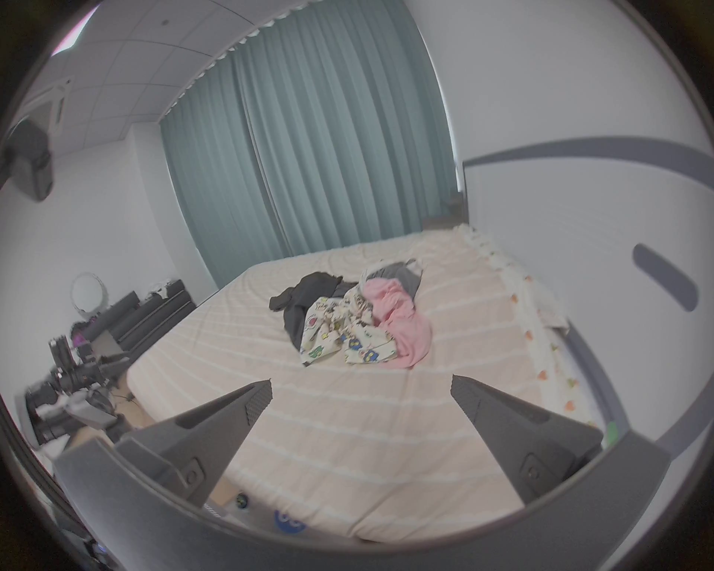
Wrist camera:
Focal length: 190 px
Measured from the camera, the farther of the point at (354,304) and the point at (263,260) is the point at (263,260).
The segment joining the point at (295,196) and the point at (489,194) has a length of 62.4 in.
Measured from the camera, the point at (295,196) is 66.3 in away.
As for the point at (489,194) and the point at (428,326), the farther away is the point at (489,194).
